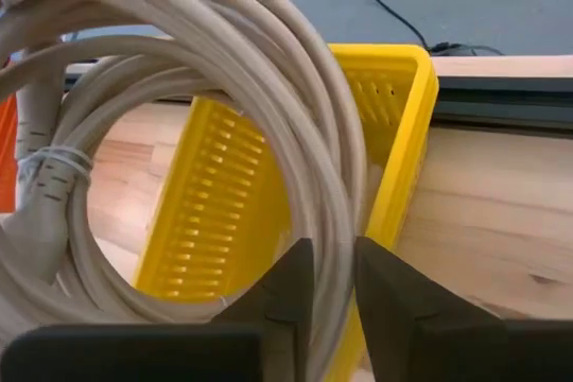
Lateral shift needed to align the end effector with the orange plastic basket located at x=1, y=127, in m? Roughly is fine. 0.29 meters to the left
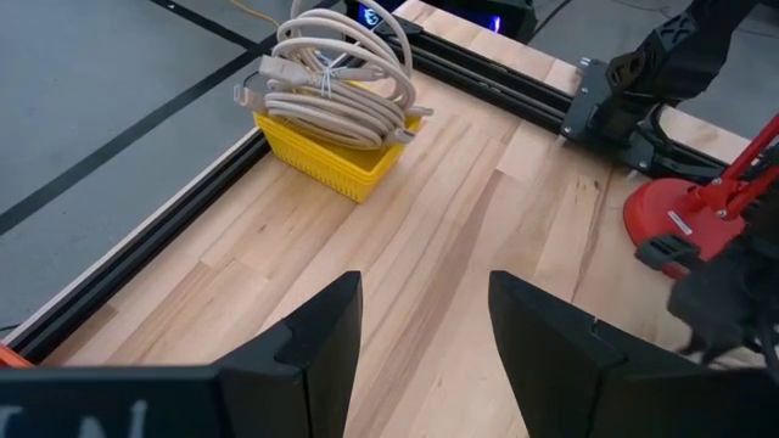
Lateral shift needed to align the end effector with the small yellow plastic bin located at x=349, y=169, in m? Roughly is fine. 0.06 meters to the left
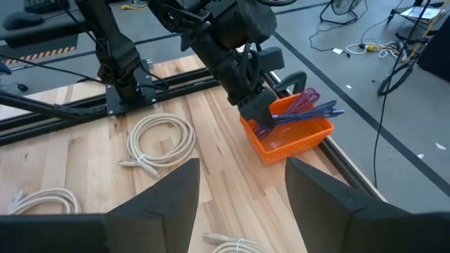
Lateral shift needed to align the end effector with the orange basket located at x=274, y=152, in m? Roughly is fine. 0.08 meters to the right
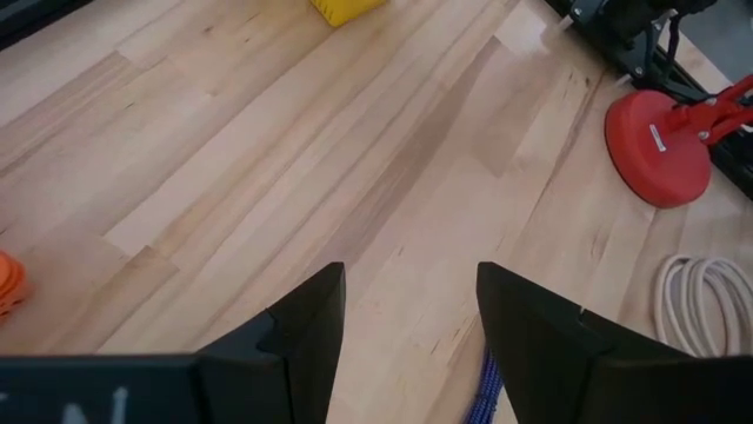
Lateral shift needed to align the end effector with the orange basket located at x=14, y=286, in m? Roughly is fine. 0.18 meters to the left
